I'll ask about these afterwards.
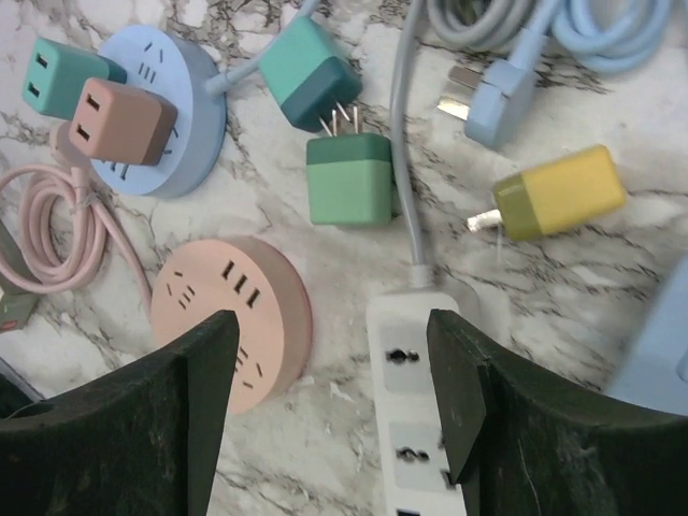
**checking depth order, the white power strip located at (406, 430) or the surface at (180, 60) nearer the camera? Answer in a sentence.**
Of the white power strip located at (406, 430) and the surface at (180, 60), the camera is closer to the white power strip located at (406, 430).

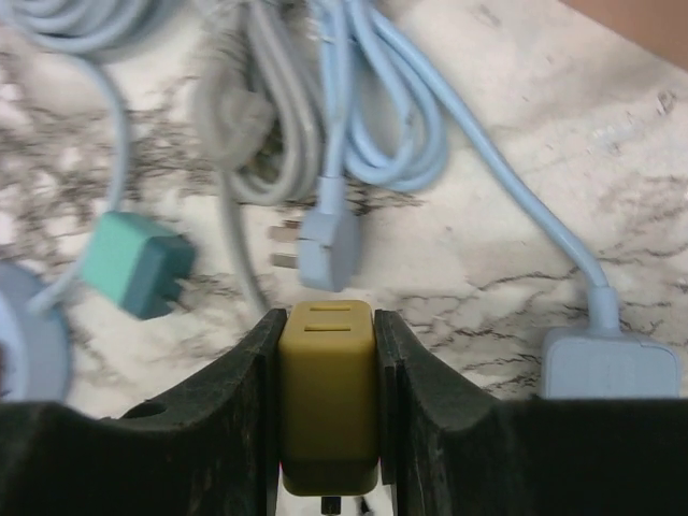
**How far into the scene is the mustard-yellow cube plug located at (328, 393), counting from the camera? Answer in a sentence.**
Seen from the camera, the mustard-yellow cube plug located at (328, 393) lies at a depth of 109 millimeters.

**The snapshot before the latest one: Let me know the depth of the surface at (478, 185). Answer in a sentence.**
From the look of it, the surface at (478, 185) is 232 millimeters from the camera.

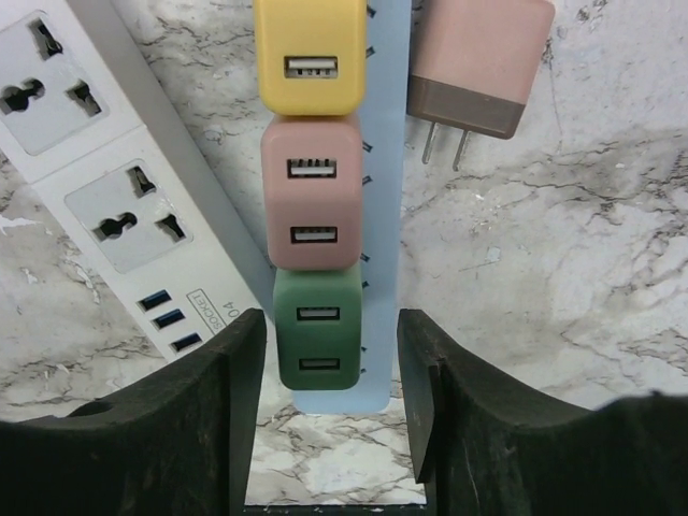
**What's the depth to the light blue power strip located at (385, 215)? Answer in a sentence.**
The camera sees the light blue power strip located at (385, 215) at a depth of 171 millimeters.

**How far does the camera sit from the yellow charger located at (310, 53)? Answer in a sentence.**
The camera is separated from the yellow charger located at (310, 53) by 107 millimeters.

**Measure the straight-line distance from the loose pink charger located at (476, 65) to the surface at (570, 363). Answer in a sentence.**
The estimated distance from the surface at (570, 363) to the loose pink charger located at (476, 65) is 161 millimeters.

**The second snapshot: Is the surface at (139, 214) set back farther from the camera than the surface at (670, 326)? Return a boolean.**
true

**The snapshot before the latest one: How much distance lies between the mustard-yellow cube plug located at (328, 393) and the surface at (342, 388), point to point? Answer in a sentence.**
The real-world distance between the mustard-yellow cube plug located at (328, 393) and the surface at (342, 388) is approximately 4 millimeters.

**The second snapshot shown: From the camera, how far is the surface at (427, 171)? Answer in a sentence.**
From where the picture was taken, the surface at (427, 171) is about 195 millimeters away.

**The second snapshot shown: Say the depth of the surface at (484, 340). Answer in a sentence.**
The camera sees the surface at (484, 340) at a depth of 204 millimeters.

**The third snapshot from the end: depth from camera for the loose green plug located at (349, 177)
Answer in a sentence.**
From the look of it, the loose green plug located at (349, 177) is 236 millimeters from the camera.

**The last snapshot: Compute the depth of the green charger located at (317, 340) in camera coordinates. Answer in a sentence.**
The depth of the green charger located at (317, 340) is 139 millimeters.

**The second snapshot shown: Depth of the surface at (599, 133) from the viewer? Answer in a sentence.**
The z-distance from the camera to the surface at (599, 133) is 186 millimeters.

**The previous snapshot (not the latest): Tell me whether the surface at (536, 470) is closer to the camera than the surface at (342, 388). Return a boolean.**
true

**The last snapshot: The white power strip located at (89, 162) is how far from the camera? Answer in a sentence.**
Relative to the camera, the white power strip located at (89, 162) sits at a depth of 159 millimeters.

